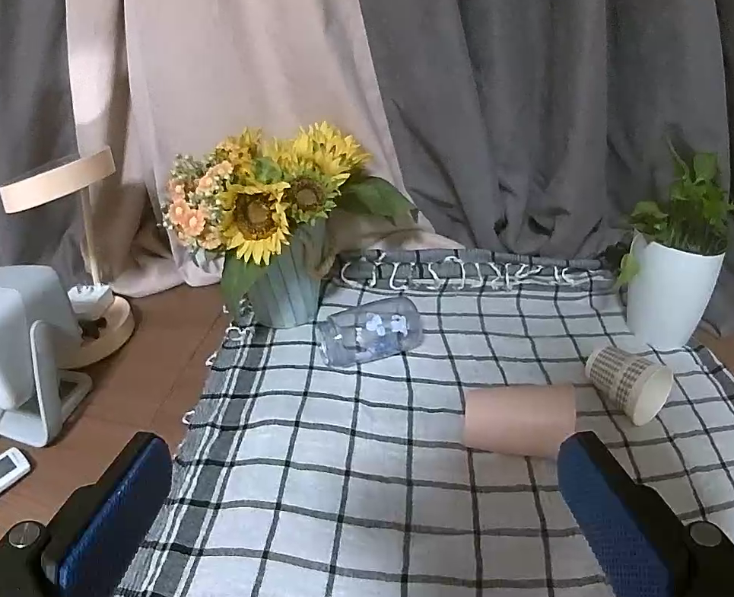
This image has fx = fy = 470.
### Q: distance between the surface at [335, 395] and the surface at [549, 374]? I need it in cm. Reply in plain English.
Straight line: 26.4 centimetres.

### Is the surface at [517, 387] farther from the camera than the surface at [549, 374]? True or false?
false

### From the camera, how far is the surface at [6, 474]? I need it in cm. Reply in plain English.
It's about 38.7 centimetres away.

